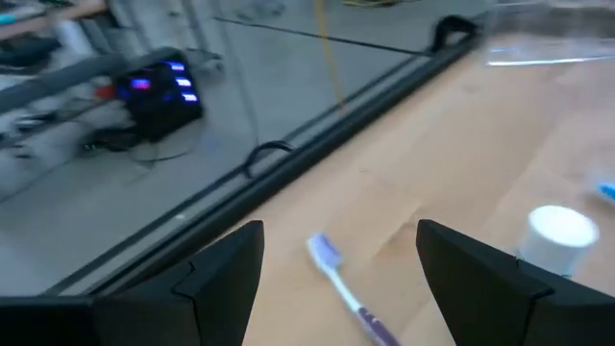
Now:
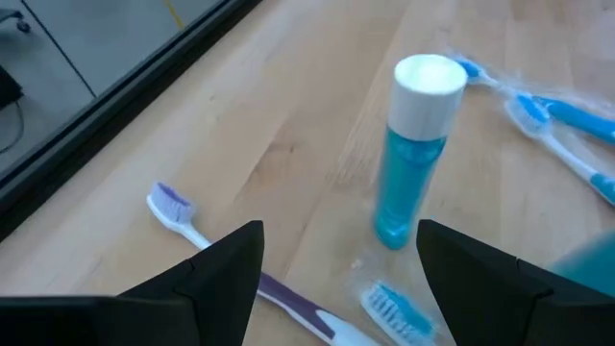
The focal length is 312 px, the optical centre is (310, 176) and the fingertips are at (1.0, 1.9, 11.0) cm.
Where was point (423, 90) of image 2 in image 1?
[555, 239]
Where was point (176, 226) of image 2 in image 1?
[325, 269]
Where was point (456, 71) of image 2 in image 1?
[586, 229]
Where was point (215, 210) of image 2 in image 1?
[355, 265]
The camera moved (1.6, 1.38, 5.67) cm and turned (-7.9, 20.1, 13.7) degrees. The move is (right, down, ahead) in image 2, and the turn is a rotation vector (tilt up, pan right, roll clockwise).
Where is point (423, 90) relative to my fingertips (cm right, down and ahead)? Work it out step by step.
Match in image 1: (555, 239)
Lens distortion: small
With the camera's turn undone = (555, 239) rotated by (7.9, -20.1, -13.7) degrees = (413, 151)
Shift in y = 151 - 90 = 61 px
Pixels from centre = 151 - 176 = -25 px
Depth = (focal length × move down - pixels from centre × move ahead) / shift = (312 × 1.38 - (-25) × 5.67) / 61 = (430.56 - (-141.75)) / 61 = 572.31 / 61 = 9.4 cm
Right of the camera = (x - centre x) × depth / focal length = (423 - 310) × 9.4 / 312 = 3.4 cm
Down from the camera = (y - centre y) × depth / focal length = (90 - 176) × 9.4 / 312 = -2.6 cm
From the fingertips = (right, down, depth) - fingertips = (3.4, -2.6, 9.4) - (1.0, 1.9, 11.0) = (2.4, -4.5, -1.6) cm
Would closing now pinch that exact spot? no
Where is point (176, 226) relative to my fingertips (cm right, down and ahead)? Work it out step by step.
Match in image 1: (325, 269)
Lens distortion: small
With the camera's turn undone = (325, 269) rotated by (7.9, -20.1, -13.7) degrees = (232, 233)
Shift in x = 232 - 176 = 56 px
Pixels from centre = 232 - 310 = -78 px
Depth = (focal length × move right - pixels from centre × move ahead) / shift = (312 × 1.6 - (-78) × 5.67) / 56 = (499.2 - (-442.26)) / 56 = 941.46 / 56 = 16.8 cm
Right of the camera = (x - centre x) × depth / focal length = (176 - 310) × 16.8 / 312 = -7.2 cm
Down from the camera = (y - centre y) × depth / focal length = (226 - 176) × 16.8 / 312 = 2.7 cm
From the fingertips = (right, down, depth) - fingertips = (-7.2, 2.7, 16.8) - (1.0, 1.9, 11.0) = (-8.2, 0.8, 5.8) cm
Would closing now pinch that exact spot? no
